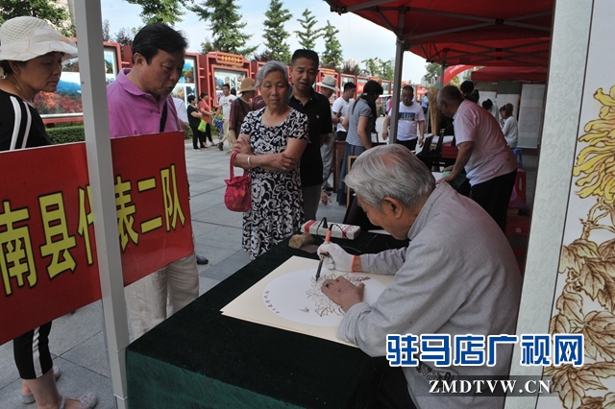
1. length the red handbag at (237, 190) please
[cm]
My estimate is 33 cm.
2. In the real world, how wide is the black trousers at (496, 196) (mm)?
About 372 mm.
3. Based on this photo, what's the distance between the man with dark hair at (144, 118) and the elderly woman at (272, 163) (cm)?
Roughly 72 cm in a straight line.
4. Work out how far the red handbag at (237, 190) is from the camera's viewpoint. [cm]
Estimated at 273 cm.
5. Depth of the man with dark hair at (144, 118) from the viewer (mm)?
That's 2240 mm.
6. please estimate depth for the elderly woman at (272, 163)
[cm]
Estimated at 265 cm.
